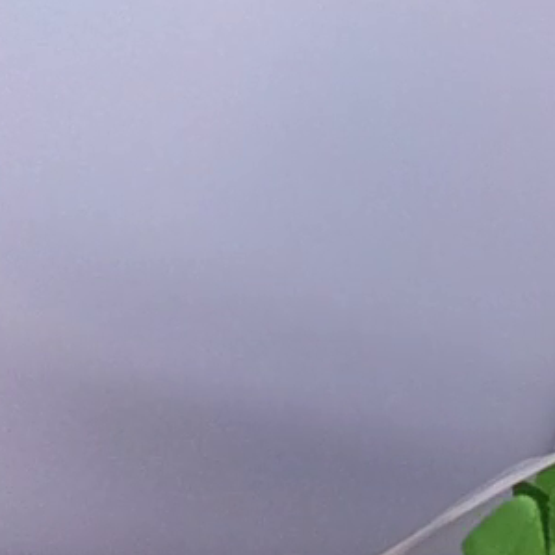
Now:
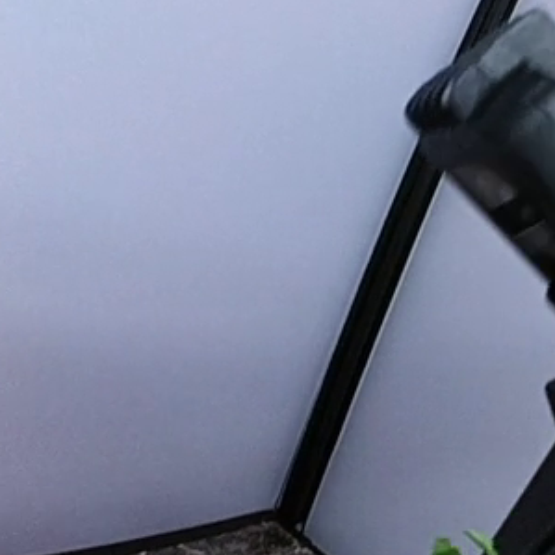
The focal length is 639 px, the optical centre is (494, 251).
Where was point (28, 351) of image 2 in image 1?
[265, 419]
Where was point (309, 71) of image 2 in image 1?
[524, 175]
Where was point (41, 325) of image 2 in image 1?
[279, 397]
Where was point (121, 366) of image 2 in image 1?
[352, 442]
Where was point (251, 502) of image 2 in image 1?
out of view
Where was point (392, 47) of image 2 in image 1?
out of view
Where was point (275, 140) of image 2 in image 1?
[498, 238]
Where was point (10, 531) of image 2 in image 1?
out of view
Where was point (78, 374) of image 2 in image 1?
[311, 445]
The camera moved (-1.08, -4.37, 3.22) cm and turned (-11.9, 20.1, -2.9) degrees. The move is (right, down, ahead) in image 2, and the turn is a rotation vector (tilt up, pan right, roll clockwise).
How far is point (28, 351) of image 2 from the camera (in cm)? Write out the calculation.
In image 1: (265, 419)
Lens distortion: too large to triangulate
Estimated depth ≈ 37.7 cm
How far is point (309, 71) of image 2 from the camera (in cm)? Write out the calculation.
In image 1: (524, 175)
Lens distortion: too large to triangulate
Estimated depth ≈ 53.4 cm
